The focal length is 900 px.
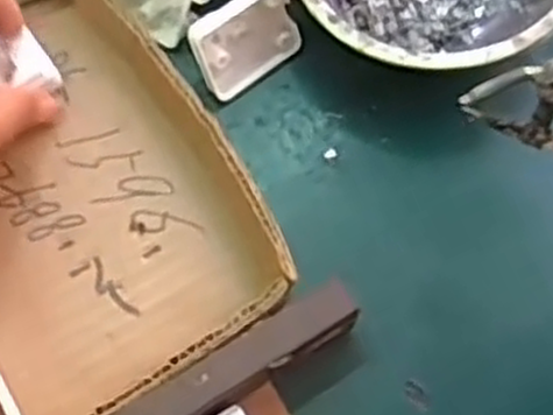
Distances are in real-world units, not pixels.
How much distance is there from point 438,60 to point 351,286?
9.9cm

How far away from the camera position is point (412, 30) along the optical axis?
399 millimetres

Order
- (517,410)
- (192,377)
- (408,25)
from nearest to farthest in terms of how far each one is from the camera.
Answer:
1. (192,377)
2. (517,410)
3. (408,25)

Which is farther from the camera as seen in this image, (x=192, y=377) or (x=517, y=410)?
(x=517, y=410)

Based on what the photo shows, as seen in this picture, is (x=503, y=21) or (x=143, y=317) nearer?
(x=143, y=317)

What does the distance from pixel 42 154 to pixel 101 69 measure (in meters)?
0.048

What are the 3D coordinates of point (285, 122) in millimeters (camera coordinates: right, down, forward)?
(4, -38, 396)

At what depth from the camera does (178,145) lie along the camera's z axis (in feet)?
1.253

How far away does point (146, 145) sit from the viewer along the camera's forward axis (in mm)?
381

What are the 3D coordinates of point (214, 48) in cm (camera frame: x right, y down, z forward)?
(-2.7, -6.8, 38.2)

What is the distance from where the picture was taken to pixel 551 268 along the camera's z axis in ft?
1.264

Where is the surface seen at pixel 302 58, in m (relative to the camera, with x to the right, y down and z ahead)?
(0.012, -0.068, 0.407)

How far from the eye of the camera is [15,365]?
345mm

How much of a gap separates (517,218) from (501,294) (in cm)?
3.4

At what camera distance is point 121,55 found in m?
0.398

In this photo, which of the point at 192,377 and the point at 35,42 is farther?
the point at 35,42

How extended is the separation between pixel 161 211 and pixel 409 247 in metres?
0.105

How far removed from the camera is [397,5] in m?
0.401

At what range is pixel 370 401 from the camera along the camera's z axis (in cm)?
35.3

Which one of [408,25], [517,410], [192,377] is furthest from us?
[408,25]

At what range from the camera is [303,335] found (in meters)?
0.332

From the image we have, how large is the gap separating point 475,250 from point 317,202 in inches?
2.76
